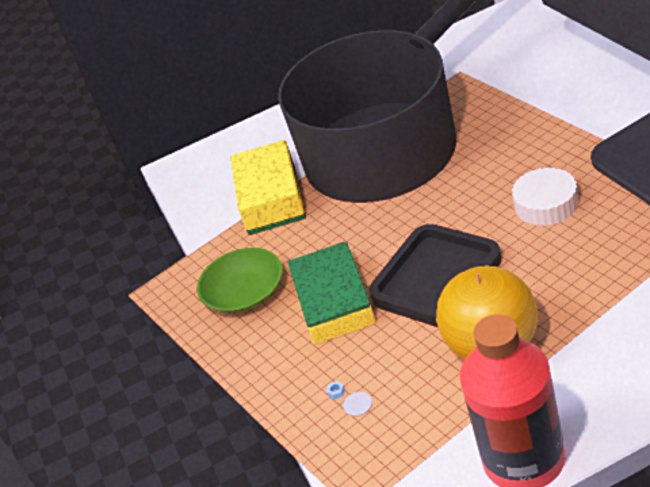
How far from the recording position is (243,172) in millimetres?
1182

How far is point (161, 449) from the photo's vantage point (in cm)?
212.8

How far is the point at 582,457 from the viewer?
0.870m

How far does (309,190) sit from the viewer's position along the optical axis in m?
1.194

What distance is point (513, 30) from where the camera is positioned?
1.320 meters

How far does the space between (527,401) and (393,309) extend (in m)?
0.250

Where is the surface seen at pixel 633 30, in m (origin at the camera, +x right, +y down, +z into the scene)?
(0.290, -0.200, 1.075)

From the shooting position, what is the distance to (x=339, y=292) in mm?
1027

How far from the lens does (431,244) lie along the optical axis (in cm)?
108.2

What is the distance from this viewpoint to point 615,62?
1226 millimetres

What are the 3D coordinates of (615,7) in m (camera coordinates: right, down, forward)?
(0.275, -0.223, 1.081)

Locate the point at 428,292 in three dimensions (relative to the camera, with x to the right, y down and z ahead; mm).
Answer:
(93, 45, 1035)

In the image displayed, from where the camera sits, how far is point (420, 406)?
94.5 centimetres
